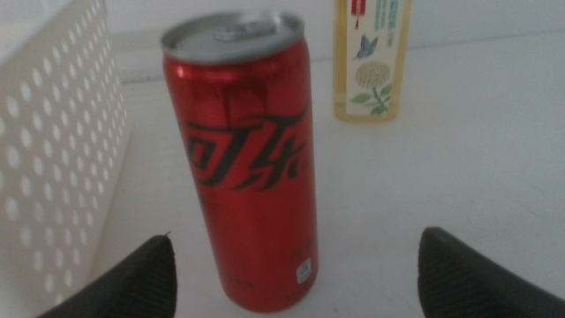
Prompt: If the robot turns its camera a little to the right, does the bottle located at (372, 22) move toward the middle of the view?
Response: yes

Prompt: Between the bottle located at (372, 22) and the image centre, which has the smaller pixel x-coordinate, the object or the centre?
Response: the centre

